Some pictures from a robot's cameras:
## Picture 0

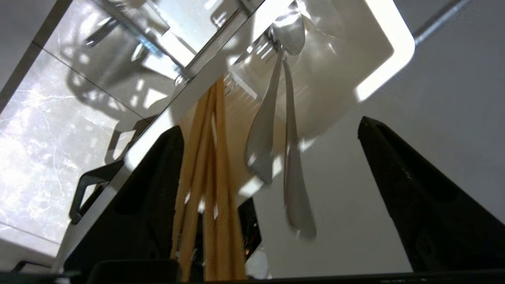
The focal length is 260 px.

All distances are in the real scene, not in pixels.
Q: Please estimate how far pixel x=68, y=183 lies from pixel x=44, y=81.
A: Somewhere around 33.7 centimeters.
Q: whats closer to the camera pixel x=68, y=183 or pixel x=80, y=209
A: Pixel x=80, y=209, I think.
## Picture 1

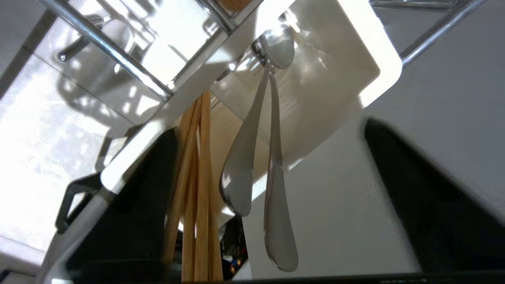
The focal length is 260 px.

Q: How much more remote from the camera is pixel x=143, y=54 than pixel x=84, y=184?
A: Around 11.0 centimeters, I think.
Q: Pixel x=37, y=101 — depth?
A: Roughly 67.0 centimeters from the viewpoint.
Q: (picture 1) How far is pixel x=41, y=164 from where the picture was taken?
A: 75.6 centimeters from the camera.
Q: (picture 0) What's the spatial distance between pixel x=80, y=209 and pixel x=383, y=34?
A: 69.4 centimeters
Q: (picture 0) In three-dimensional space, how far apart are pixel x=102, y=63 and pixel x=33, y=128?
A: 28.5 centimeters or so.
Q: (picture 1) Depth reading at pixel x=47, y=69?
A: Roughly 63.9 centimeters from the viewpoint.
